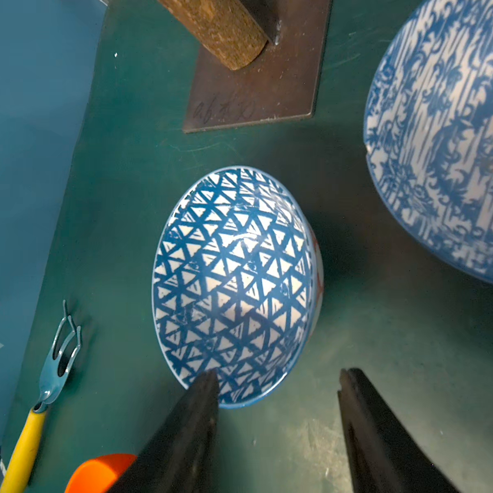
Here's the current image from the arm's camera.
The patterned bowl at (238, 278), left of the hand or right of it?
Should be left.
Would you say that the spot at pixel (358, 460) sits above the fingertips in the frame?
No.
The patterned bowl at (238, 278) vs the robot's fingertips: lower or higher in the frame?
In the frame, the patterned bowl at (238, 278) appears higher than the robot's fingertips.
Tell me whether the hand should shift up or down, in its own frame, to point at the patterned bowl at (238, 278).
The gripper should go down.
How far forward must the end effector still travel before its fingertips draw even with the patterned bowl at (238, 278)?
Roughly 9.7 centimetres ahead of the tips.
